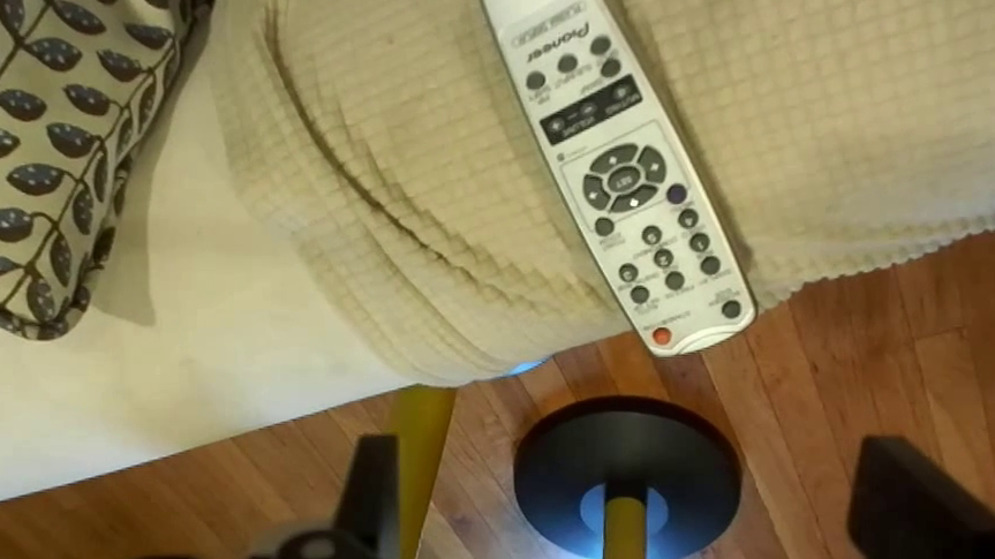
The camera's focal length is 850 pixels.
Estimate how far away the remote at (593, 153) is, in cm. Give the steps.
Actual size ≈ 4.4 cm
Endpoints: (551, 174), (668, 118)
Size in the image = √((668 − 551)² + (174 − 118)²) = 130 px
Depth = focal length × actual size / size in the image = 850 × 4.4 / 130 = 28.8 cm
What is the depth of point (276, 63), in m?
0.35
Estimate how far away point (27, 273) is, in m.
0.34
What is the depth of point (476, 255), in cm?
34.5
